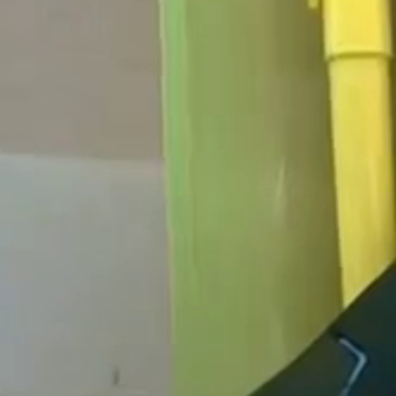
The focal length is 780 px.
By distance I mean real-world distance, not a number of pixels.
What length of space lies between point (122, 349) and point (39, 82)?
5.0 centimetres

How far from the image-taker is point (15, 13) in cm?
15.1

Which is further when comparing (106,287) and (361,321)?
(106,287)

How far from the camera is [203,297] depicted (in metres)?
0.143

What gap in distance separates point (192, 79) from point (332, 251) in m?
0.040

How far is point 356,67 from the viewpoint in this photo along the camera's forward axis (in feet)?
0.407

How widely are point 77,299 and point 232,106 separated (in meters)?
0.043

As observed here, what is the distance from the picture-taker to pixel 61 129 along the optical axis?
0.149 m

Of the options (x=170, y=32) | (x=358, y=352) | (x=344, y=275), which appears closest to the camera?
(x=358, y=352)

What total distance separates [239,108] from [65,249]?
3.9cm

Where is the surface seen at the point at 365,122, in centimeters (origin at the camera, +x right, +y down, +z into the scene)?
(2.7, -1.2, 12.3)

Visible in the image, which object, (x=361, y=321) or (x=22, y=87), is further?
(x=22, y=87)

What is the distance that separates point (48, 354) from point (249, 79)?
5.9 centimetres

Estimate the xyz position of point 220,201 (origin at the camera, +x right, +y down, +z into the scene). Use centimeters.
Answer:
(0.5, 0.1, 14.2)

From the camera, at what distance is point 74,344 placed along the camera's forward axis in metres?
0.147

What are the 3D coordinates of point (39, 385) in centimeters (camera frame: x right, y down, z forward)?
(-2.6, 3.2, 14.9)

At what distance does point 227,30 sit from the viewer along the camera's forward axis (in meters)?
0.142

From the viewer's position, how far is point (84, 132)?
0.485 feet

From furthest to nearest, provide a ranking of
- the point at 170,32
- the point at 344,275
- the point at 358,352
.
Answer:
the point at 170,32, the point at 344,275, the point at 358,352

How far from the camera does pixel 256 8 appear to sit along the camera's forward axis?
0.141 m

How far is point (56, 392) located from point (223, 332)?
30 mm

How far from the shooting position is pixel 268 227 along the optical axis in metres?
0.140
